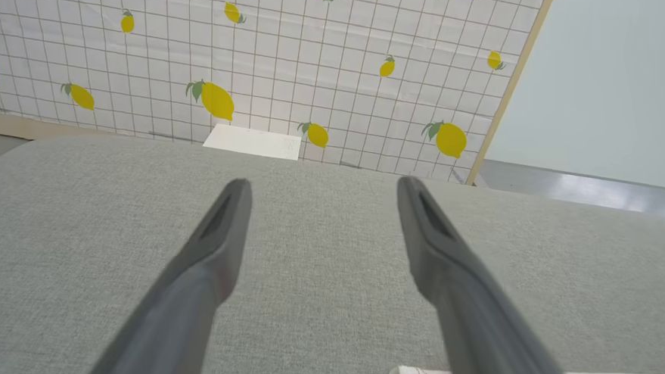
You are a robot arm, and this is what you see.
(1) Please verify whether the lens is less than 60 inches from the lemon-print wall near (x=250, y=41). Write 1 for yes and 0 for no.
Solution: 1
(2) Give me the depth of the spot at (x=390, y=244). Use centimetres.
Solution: 31.8 centimetres
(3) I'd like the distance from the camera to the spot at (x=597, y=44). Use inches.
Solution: 38.6 inches
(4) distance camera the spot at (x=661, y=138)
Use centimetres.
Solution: 114.4 centimetres
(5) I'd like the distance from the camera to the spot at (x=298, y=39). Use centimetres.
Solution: 79.1 centimetres
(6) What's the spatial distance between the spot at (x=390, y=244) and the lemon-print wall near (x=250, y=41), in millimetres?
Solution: 644 millimetres
